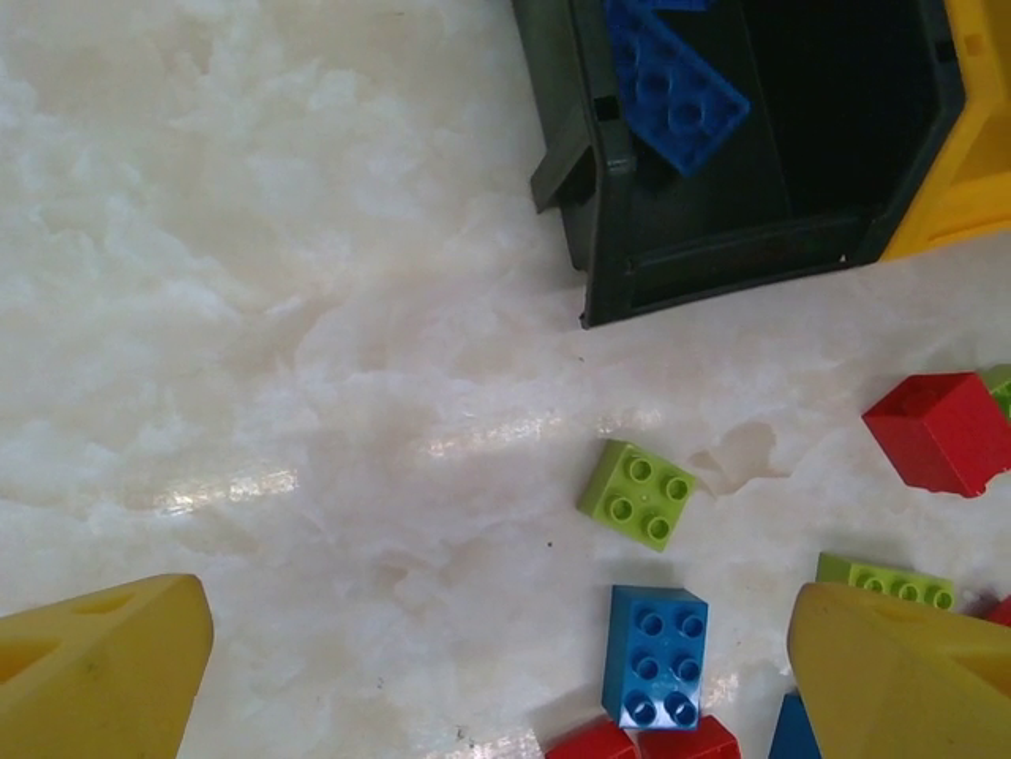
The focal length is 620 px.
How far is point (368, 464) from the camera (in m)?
0.235
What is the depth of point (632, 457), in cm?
22.9
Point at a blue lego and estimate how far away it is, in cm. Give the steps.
Location: (654, 657)
Opposite edges: (649, 729), (660, 589)
Apparent size = sqrt((660 - 649)^2 + (729 - 589)^2) = 140 px
True size ≈ 4.9 cm
Depth = focal length * true size / apparent size = 620 * 4.9 / 140 = 21.7 cm
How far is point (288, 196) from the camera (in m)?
0.233
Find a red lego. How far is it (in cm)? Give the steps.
Location: (943, 430)
Opposite edges: (936, 375), (936, 492)
Apparent size = 492 - 375 = 117 px
True size ≈ 4.8 cm
Depth = focal length * true size / apparent size = 620 * 4.8 / 117 = 25.4 cm
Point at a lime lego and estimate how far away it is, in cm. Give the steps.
Location: (635, 492)
Opposite edges: (593, 472), (680, 514)
Apparent size = sqrt((680 - 593)^2 + (514 - 472)^2) = 97 px
True size ≈ 3.6 cm
Depth = focal length * true size / apparent size = 620 * 3.6 / 97 = 23.0 cm
